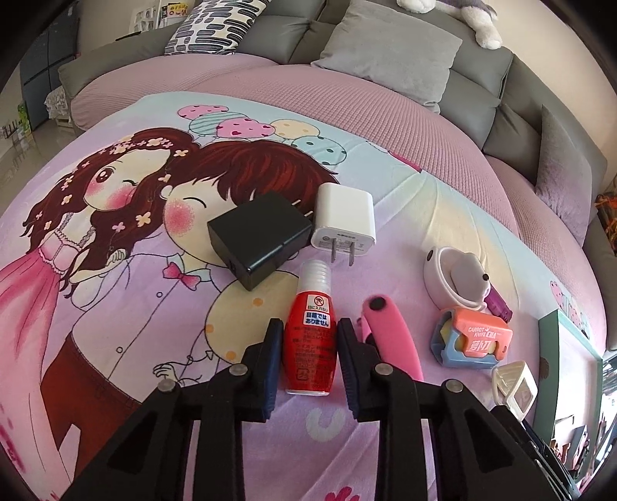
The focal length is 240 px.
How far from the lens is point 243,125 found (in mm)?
223

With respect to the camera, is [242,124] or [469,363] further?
[242,124]

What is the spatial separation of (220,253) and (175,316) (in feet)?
0.153

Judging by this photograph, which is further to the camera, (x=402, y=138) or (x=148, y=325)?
(x=402, y=138)

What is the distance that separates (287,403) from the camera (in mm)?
107

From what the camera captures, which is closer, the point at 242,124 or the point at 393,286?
the point at 393,286

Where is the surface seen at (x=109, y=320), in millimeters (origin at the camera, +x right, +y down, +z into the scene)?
(-120, 33, 103)

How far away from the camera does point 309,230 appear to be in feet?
0.473

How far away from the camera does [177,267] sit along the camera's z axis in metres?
0.134

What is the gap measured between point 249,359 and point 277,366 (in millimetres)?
15

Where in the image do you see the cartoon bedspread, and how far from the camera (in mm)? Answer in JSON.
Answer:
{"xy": [116, 308], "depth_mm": 108}

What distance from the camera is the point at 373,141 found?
0.968ft

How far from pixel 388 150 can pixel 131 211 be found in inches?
12.32

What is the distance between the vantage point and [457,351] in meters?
0.123

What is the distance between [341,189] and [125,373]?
0.599 ft

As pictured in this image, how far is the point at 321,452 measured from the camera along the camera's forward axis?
0.312 feet

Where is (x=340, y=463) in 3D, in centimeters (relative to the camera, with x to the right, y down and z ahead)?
(1.7, 10.5, 9.2)

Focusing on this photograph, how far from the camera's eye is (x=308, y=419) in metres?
0.105
